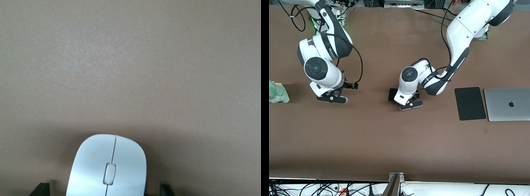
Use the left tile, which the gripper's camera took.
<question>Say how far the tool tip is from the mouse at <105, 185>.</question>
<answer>About 2.7 centimeters.</answer>
